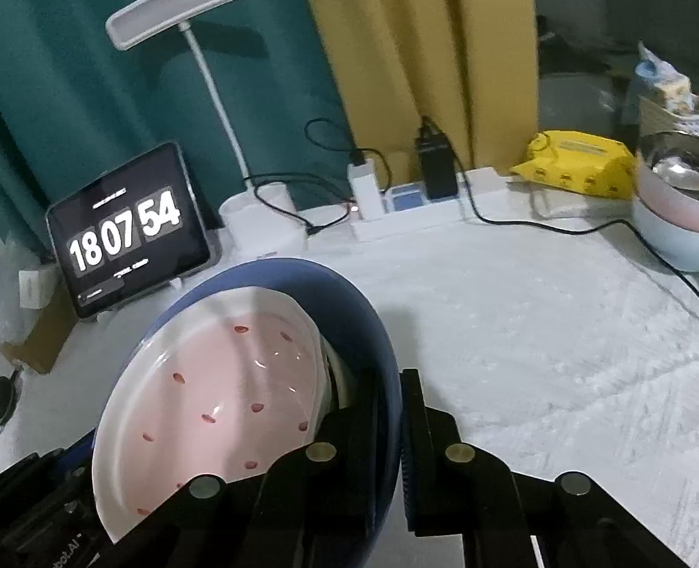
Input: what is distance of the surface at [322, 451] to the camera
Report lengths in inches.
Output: approx. 3.1 inches
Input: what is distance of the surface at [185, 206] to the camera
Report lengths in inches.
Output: approx. 17.8 inches
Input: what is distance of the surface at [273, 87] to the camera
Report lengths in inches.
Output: approx. 16.8 inches
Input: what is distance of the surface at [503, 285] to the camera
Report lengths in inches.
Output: approx. 12.7 inches
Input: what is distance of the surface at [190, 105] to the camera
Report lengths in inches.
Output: approx. 15.6 inches
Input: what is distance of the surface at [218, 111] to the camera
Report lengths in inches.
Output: approx. 14.7 inches
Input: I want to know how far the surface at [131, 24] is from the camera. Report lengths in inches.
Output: approx. 10.5 inches
